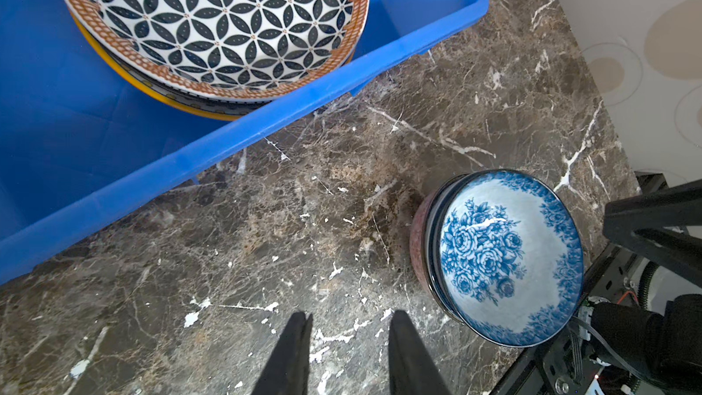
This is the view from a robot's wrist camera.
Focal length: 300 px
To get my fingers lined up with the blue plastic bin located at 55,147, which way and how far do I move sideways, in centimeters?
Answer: About 18.8 centimeters left.
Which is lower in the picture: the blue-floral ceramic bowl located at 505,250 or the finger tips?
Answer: In the picture, the finger tips appear lower than the blue-floral ceramic bowl located at 505,250.
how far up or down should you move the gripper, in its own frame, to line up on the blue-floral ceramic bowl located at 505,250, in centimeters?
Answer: You'd move 9.5 centimeters down.
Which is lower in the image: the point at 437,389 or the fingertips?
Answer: The point at 437,389 is lower in the image.
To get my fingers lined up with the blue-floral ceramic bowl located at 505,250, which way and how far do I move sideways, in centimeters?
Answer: About 14.2 centimeters right.
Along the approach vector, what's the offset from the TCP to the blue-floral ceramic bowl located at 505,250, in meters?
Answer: Approx. 0.138 meters.
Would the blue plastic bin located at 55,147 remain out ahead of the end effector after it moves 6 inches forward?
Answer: no
